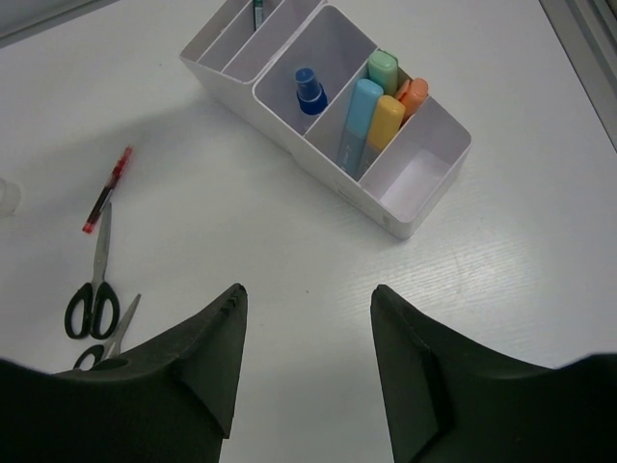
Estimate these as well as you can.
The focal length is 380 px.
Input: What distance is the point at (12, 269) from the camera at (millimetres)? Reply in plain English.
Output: The distance from the camera to the point at (12, 269) is 450mm.
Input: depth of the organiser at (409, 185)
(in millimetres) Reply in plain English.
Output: The camera is separated from the organiser at (409, 185) by 371mm.
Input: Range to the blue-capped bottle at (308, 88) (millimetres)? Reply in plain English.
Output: The estimated depth of the blue-capped bottle at (308, 88) from the camera is 281mm.
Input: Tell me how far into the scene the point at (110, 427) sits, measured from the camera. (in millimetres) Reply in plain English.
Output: From where the picture was taken, the point at (110, 427) is about 53mm away.
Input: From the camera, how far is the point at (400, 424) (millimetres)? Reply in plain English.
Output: Along the camera's viewing axis, the point at (400, 424) is 102mm out.
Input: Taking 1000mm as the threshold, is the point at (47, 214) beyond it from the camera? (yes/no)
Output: No.
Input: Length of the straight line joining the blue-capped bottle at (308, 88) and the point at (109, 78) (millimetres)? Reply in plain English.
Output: The point at (109, 78) lies at a distance from the blue-capped bottle at (308, 88) of about 348mm.
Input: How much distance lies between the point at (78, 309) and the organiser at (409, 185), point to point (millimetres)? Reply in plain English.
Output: Measured in 3D, the distance from the point at (78, 309) to the organiser at (409, 185) is 381mm.
